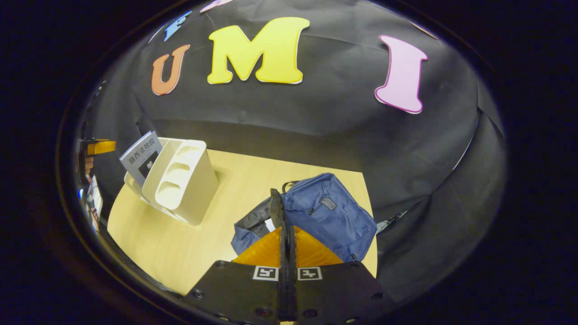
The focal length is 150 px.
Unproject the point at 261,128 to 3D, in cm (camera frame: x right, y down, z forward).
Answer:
(-8.5, -19.2, 49.8)

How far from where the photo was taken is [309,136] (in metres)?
0.485

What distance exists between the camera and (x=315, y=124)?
0.445 meters

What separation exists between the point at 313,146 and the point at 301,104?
0.181 m

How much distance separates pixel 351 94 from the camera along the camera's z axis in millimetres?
335

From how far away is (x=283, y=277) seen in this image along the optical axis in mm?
64

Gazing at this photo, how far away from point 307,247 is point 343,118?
43.2 centimetres

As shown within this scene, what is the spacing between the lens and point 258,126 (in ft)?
1.614

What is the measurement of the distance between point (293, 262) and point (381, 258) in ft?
2.612

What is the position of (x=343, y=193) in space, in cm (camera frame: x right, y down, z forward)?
(17.5, 5.8, 42.6)

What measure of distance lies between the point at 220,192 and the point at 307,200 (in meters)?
0.311

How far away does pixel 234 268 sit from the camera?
65mm

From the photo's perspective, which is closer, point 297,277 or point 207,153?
point 297,277

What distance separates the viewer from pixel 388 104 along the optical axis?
12.31 inches

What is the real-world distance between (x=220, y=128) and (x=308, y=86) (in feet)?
1.258

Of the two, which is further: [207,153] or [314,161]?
[314,161]

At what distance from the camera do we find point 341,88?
13.05 inches

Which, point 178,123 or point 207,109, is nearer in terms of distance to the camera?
point 207,109

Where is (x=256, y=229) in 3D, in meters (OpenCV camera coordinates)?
(-0.074, 0.152, 0.352)

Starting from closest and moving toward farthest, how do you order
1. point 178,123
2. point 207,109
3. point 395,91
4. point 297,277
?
1. point 297,277
2. point 395,91
3. point 207,109
4. point 178,123

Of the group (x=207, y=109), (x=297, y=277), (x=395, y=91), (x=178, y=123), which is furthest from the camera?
(x=178, y=123)

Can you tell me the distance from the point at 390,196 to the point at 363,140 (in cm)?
41.2

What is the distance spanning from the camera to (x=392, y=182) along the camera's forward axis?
1.832 ft
